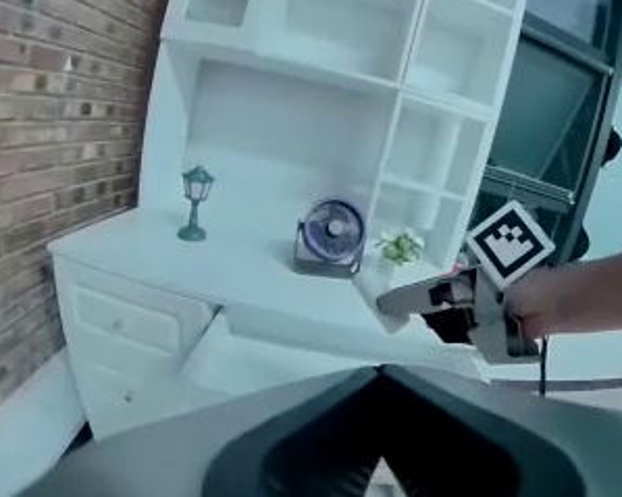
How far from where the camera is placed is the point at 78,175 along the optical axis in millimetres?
804

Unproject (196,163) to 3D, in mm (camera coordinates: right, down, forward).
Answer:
(-443, -317, 1167)

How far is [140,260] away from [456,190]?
89.9 centimetres

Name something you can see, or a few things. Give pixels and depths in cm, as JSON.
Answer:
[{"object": "drawer", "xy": [248, 360], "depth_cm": 65.1}]

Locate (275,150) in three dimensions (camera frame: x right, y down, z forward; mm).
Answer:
(-136, -357, 1129)

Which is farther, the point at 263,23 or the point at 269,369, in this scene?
the point at 263,23

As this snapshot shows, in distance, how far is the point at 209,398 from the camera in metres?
0.419

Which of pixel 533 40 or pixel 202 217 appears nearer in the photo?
pixel 202 217

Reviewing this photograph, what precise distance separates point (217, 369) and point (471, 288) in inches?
20.16

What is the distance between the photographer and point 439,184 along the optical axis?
1.076 meters

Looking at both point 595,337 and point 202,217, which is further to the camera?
point 595,337

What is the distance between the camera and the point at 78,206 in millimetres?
840

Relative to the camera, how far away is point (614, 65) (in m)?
1.035

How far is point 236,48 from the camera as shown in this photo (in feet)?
2.505

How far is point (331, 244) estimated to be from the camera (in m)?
0.753

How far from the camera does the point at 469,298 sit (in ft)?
0.969

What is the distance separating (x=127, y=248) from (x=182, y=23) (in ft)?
2.033

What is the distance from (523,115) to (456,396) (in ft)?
5.881
